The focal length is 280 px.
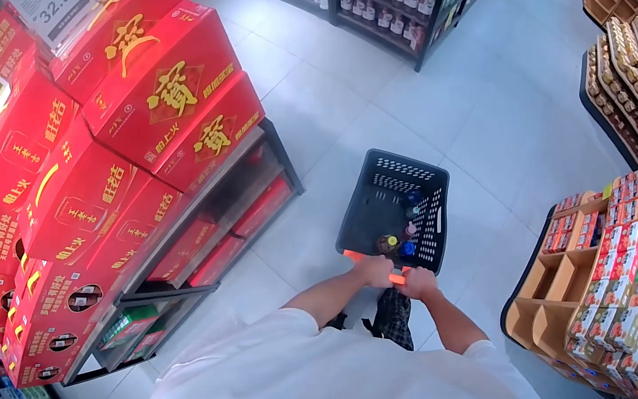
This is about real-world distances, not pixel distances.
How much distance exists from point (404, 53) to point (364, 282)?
1914 millimetres

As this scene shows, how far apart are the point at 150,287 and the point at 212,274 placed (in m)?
0.416

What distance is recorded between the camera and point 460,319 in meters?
0.487

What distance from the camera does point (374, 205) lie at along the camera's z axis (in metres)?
1.498

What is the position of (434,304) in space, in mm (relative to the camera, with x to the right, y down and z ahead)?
(268, 252, 570)

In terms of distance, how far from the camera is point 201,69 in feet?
1.626

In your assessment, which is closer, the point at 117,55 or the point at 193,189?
the point at 117,55

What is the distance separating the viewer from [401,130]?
1705 millimetres

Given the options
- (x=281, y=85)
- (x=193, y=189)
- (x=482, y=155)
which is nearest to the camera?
(x=193, y=189)

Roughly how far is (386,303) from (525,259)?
0.987m

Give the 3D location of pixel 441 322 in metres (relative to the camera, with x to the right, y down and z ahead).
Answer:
(0.263, 0.272, 0.513)

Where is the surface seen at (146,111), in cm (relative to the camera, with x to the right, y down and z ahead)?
(-34.0, -16.3, 44.1)

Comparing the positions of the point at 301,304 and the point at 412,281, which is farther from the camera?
the point at 412,281

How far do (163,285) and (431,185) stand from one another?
49.89 inches

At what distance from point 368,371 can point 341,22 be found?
223.9cm

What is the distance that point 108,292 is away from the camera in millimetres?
655

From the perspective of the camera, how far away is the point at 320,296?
485 millimetres

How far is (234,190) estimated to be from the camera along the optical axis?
93.7 centimetres

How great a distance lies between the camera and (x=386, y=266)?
2.195 feet

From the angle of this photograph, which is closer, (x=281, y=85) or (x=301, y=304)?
(x=301, y=304)

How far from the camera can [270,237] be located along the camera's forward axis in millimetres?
1563

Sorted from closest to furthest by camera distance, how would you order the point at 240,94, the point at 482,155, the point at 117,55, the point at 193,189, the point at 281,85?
the point at 117,55 < the point at 240,94 < the point at 193,189 < the point at 482,155 < the point at 281,85

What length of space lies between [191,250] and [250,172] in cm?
40.8
